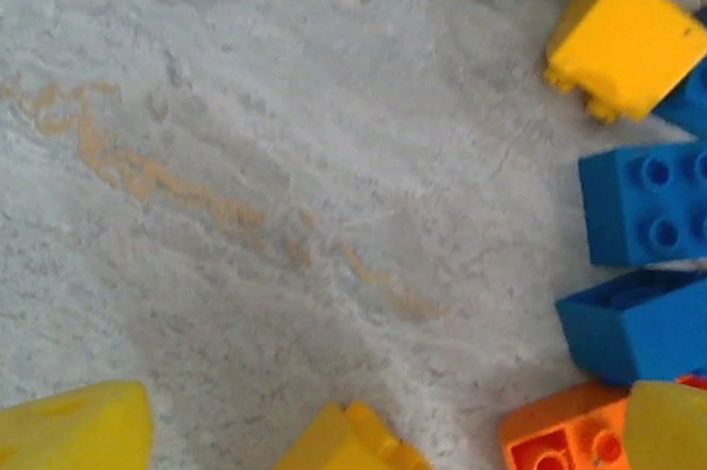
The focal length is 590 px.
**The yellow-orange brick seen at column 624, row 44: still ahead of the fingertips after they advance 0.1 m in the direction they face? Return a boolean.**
False

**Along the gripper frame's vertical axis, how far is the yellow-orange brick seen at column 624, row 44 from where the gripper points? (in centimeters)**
4.1 up

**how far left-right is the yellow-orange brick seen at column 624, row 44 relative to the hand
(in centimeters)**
6.1 to the right

